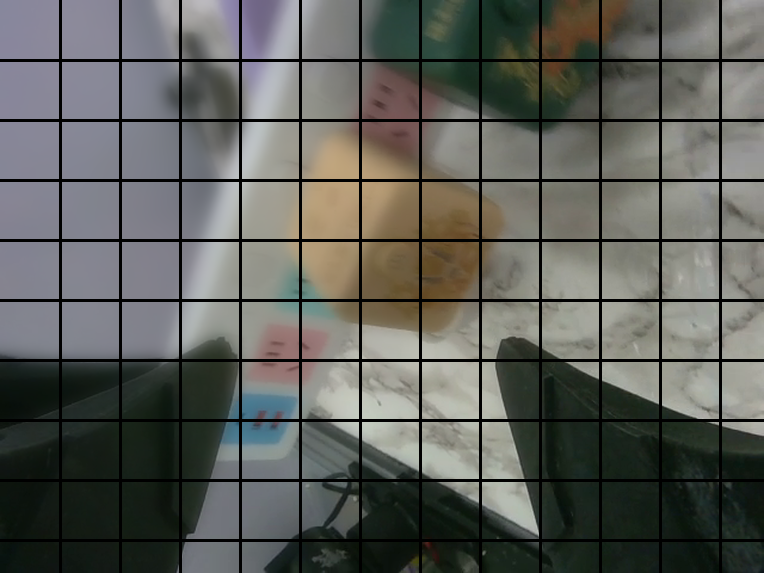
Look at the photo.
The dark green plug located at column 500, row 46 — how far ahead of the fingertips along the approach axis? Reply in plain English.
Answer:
Approx. 6.0 centimetres.
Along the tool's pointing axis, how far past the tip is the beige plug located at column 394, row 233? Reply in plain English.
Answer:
3.4 centimetres along the approach axis.
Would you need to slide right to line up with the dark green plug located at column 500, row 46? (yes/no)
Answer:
yes
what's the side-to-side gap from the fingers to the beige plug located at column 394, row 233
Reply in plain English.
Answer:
Probably 0.9 centimetres right.
